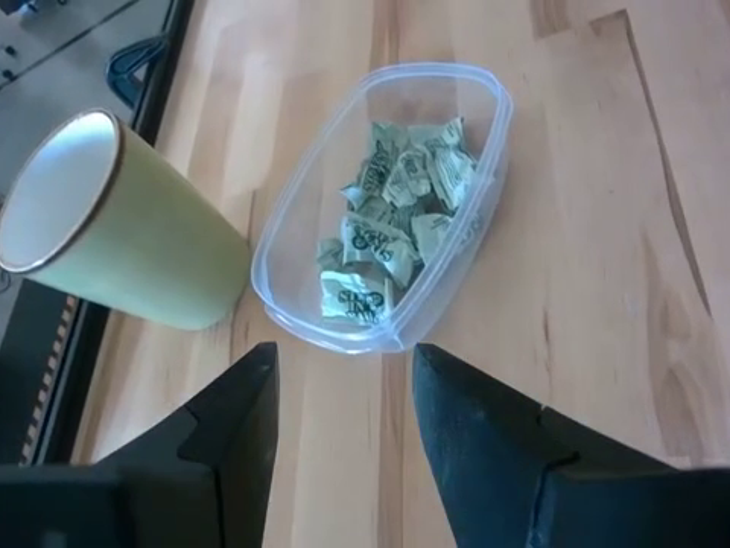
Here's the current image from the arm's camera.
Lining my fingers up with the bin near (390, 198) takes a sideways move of 33 millimetres right.
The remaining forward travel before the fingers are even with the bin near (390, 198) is 148 millimetres.
